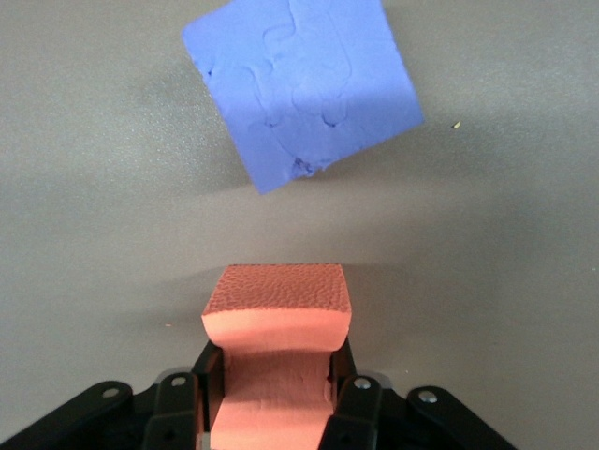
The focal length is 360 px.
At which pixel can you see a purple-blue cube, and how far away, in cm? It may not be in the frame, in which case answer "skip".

(302, 84), 11.2 centimetres

